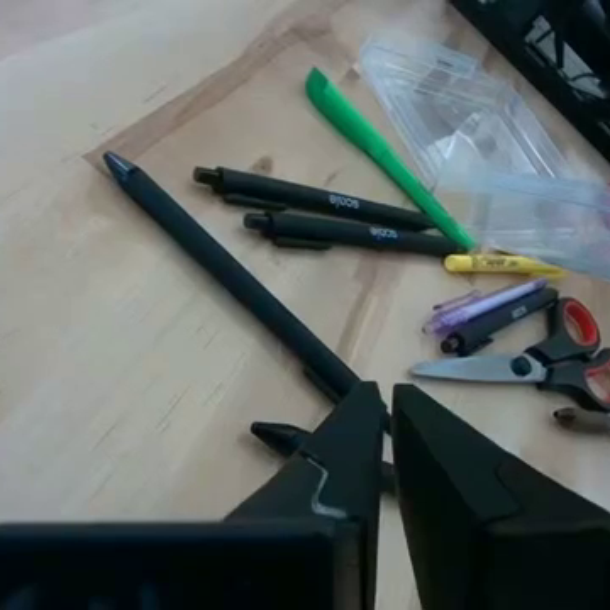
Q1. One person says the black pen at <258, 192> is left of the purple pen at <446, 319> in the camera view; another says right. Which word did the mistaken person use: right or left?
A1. Right

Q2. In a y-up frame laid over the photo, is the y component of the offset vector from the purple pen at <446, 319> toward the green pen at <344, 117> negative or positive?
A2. Positive

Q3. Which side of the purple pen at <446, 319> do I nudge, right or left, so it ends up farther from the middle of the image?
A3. Left

